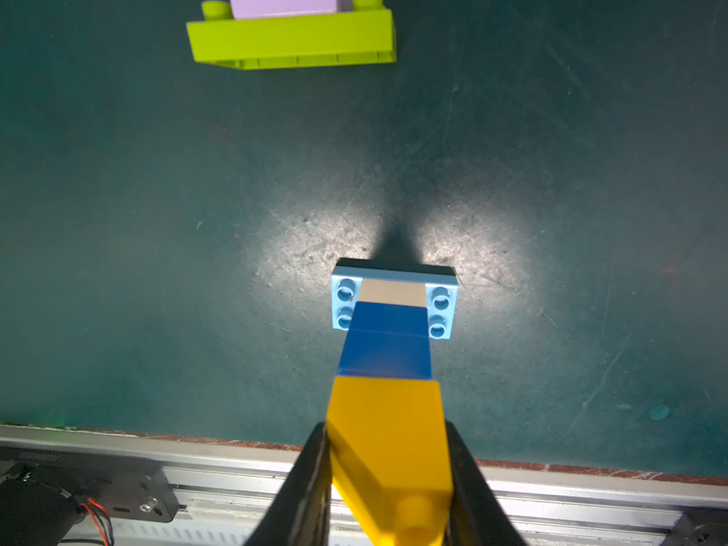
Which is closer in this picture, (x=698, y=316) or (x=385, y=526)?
(x=385, y=526)

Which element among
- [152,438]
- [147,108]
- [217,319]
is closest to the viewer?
[147,108]

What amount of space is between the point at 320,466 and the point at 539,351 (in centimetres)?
14.5

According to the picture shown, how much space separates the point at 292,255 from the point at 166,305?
9.0 cm

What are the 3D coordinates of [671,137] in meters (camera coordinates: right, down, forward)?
(0.126, -0.052, 0.119)

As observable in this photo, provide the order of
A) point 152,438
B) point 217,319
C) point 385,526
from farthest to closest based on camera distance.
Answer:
1. point 152,438
2. point 217,319
3. point 385,526

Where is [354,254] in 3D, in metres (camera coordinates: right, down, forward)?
(-0.004, -0.009, 0.160)

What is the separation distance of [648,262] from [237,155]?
20.2 cm

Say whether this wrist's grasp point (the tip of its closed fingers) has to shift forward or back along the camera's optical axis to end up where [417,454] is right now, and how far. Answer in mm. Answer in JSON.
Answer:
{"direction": "back", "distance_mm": 18}

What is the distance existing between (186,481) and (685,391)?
364 mm

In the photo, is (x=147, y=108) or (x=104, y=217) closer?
(x=147, y=108)

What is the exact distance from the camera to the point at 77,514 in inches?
10.84

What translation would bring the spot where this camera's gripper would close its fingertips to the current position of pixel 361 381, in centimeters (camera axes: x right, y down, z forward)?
(-0.5, -1.7, 0.1)

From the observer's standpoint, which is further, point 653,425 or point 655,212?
point 653,425

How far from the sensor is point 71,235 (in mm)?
178

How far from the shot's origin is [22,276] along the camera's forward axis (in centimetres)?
19.5

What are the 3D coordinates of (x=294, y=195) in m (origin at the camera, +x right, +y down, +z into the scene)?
(-0.033, -0.035, 0.150)

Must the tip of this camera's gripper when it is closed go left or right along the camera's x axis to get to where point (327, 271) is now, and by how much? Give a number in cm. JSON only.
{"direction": "left", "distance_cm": 2.4}

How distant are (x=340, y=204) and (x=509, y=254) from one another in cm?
8.6

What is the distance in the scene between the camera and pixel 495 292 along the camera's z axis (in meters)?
0.16

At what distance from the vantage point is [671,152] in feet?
0.40

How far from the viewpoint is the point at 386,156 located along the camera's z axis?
0.14 metres

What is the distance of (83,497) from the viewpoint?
27.0 cm

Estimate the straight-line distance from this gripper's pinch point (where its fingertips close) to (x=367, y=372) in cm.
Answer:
2.0

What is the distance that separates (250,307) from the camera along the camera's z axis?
18.3 cm

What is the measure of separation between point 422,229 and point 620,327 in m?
0.12

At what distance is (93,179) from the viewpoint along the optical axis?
16.1 cm
